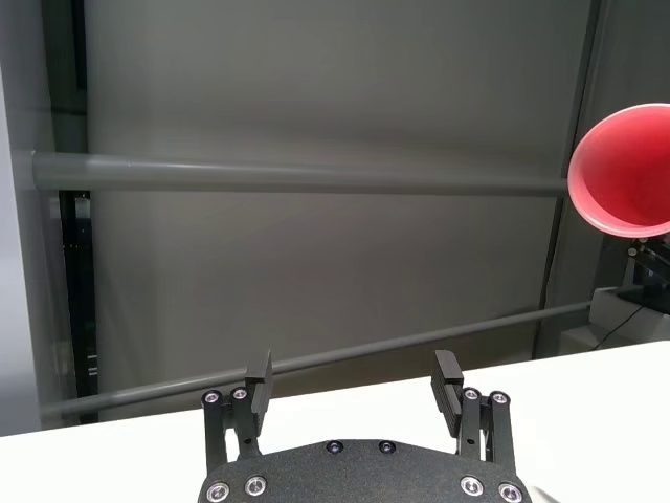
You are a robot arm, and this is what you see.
i need the depth for point <168, 343>
83.8 cm
Point <452, 262> — depth?
114.9 cm
Compute the depth of point <221, 350> in camera coordinates.
89.4 cm
Who's farther from the camera here, point <373, 368> or point <154, 233>?
Point <373, 368>
So which is further, point <483, 289> or point <365, 266>?
Point <483, 289>
Tell me the distance between point <154, 233> and point <452, 262>.
77.5 cm
